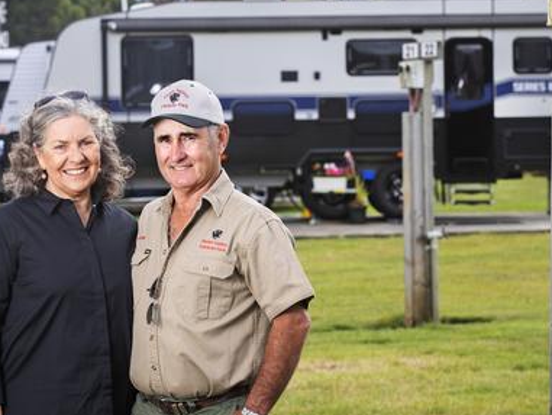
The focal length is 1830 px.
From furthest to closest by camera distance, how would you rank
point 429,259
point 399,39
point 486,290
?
1. point 399,39
2. point 486,290
3. point 429,259

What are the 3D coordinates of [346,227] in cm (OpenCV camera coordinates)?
(90, 25, 2310)

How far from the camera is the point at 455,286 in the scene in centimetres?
1602

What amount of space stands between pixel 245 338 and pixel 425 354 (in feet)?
22.1

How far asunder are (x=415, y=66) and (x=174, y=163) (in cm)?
924

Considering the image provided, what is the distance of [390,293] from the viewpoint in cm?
1555

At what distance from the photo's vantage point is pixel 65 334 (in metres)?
5.11

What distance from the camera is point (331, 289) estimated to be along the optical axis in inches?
631

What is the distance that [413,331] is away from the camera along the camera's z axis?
13.0 m

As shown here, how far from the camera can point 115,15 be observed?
77.8 feet

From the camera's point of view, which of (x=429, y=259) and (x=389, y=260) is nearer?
(x=429, y=259)

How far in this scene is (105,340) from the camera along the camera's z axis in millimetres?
5123

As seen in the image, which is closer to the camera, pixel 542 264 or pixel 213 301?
pixel 213 301

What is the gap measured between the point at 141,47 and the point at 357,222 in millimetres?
3611

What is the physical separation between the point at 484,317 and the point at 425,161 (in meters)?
1.30

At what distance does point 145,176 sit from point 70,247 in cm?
1872

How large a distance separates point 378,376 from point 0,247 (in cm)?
598

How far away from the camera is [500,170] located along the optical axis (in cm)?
2383

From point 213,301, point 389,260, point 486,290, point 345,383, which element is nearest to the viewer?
point 213,301

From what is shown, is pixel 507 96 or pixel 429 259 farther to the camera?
pixel 507 96

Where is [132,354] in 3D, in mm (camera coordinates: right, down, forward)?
(-404, 414, 5158)

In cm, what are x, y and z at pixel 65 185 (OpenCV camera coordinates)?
(-60, -6, 521)

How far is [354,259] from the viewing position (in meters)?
18.7
